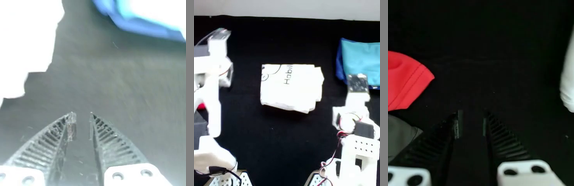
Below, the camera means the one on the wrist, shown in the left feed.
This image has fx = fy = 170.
### Which is the more distant of the white shirt at pixel (2, 50) and the point at (123, 149)?
(A) the white shirt at pixel (2, 50)
(B) the point at (123, 149)
A

### Does the point at (0, 96) sit beyond the 8.3 centimetres mark from the camera?
(A) No
(B) Yes
B

### At what distance from the camera does the point at (181, 63) appear?
(A) 6.0 centimetres
(B) 9.3 centimetres
(C) 14.3 centimetres
(D) 21.9 centimetres
D

### Camera distance of the point at (11, 87)?
(A) 11.9 centimetres
(B) 19.4 centimetres
B

### Report the depth value at the point at (132, 15).
(A) 18.8 centimetres
(B) 30.2 centimetres
A

